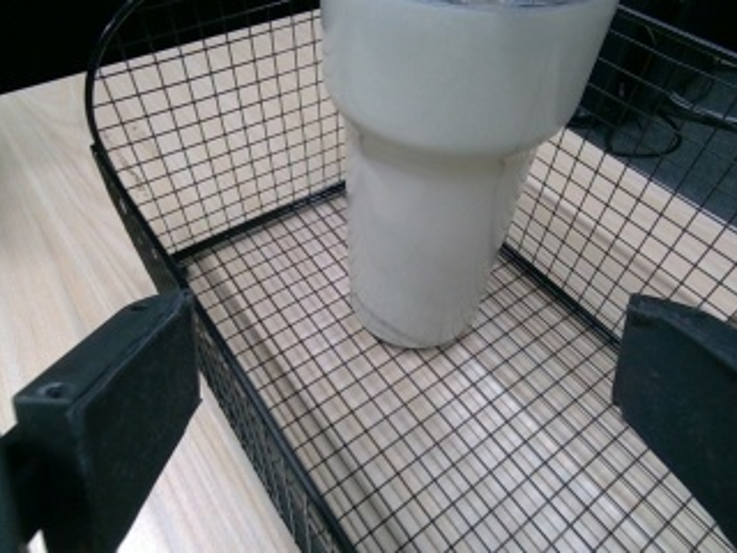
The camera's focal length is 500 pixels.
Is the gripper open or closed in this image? The gripper is open, with its two fingers spread well apart.
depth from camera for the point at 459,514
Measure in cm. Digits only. 23.5
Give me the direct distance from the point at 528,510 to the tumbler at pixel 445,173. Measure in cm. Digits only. 16.5
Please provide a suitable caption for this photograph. A pale tumbler stands in a black wire mesh basket on a light wooden surface.
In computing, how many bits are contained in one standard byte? Eight bits
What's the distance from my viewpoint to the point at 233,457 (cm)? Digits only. 24.9
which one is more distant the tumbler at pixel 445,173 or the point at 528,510 point at 528,510
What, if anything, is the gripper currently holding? Nothing
